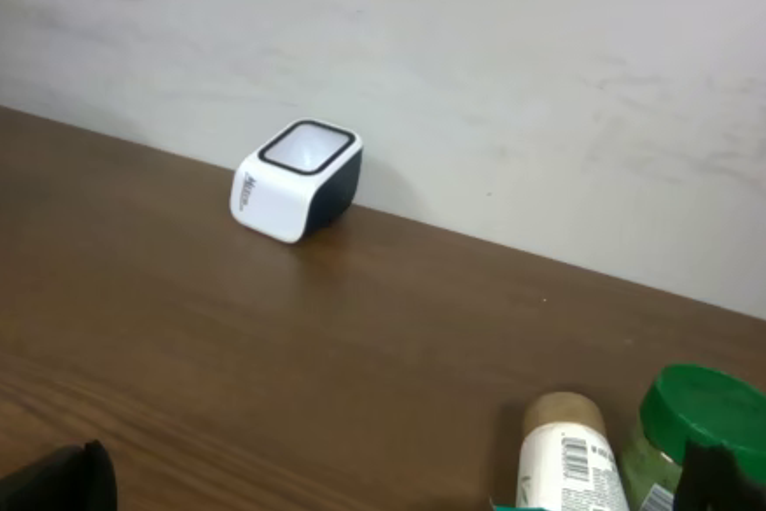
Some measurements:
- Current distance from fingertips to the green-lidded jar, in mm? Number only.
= 244
